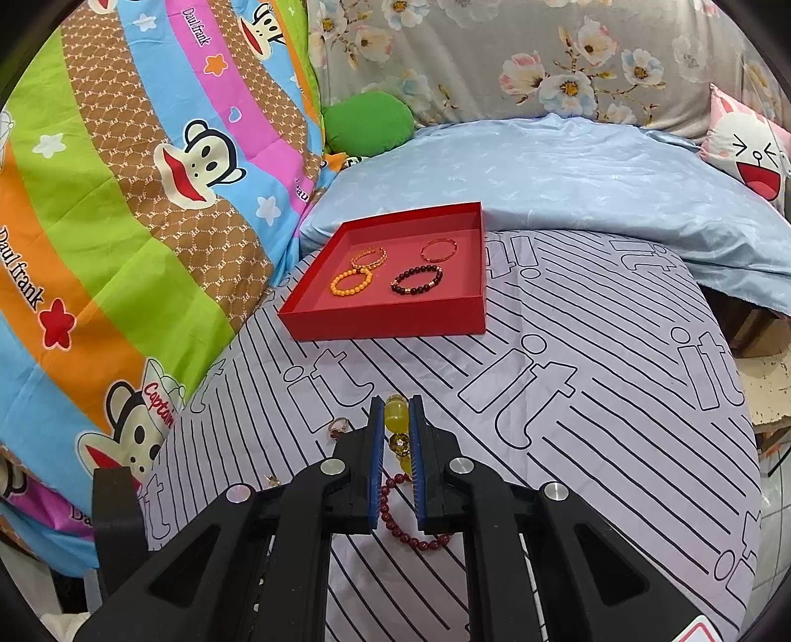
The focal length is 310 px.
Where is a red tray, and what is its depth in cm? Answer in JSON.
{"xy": [311, 313], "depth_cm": 33.7}
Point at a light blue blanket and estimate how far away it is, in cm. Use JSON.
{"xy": [550, 172], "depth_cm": 50.0}
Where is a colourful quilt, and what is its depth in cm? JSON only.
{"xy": [163, 166], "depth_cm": 35.4}
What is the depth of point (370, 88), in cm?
93.1
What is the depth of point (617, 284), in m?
0.30
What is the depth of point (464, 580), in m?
0.15
